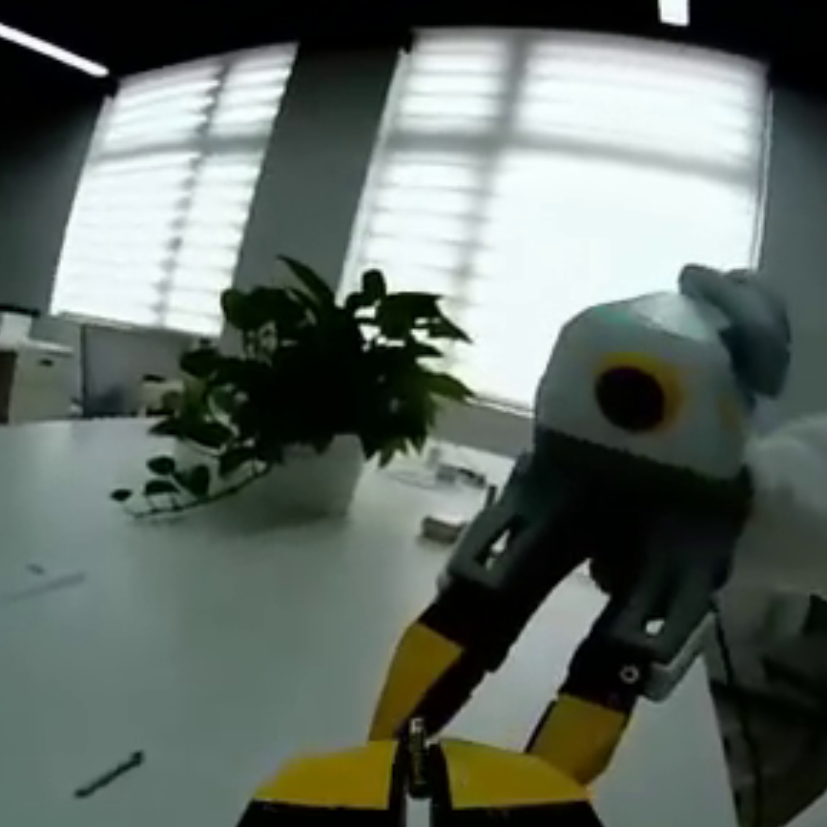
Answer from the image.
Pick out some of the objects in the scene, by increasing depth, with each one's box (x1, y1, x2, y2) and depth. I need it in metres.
- green potted plant: [114, 258, 469, 515], 0.812 m
- white window blind: [349, 31, 767, 406], 2.366 m
- white window blind: [52, 46, 295, 335], 3.161 m

